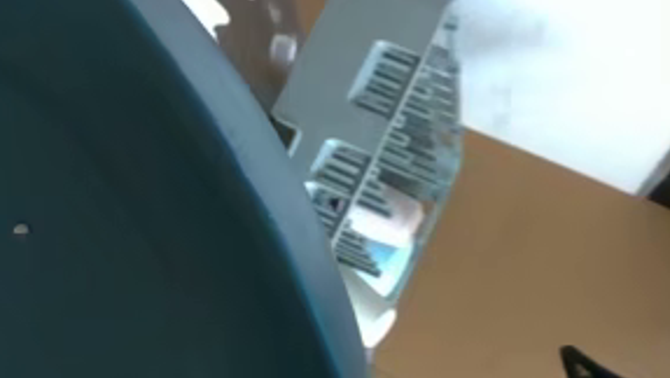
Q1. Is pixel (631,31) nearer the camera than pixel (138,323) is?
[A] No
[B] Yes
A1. A

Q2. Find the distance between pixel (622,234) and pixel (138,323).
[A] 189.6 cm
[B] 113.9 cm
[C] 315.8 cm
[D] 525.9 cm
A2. B

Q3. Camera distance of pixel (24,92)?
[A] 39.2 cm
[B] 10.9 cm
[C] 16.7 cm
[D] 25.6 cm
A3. B

